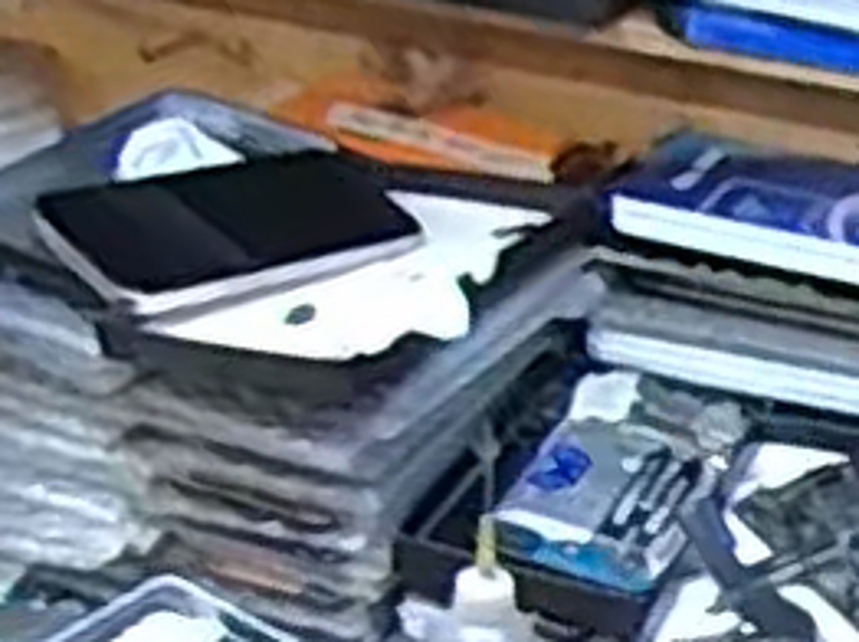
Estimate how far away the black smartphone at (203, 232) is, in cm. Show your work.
Edges: (65, 262), (399, 202)
Physical size parallel to the image plane ~ 13.6 cm
Apparent size = sqrt((399 - 65)**2 + (262 - 202)**2) = 339 px
Focal length ~ 2050 px
Distance from the camera = focal length * physical size / apparent size = 2050 * 13.6 / 339 = 82.2 cm
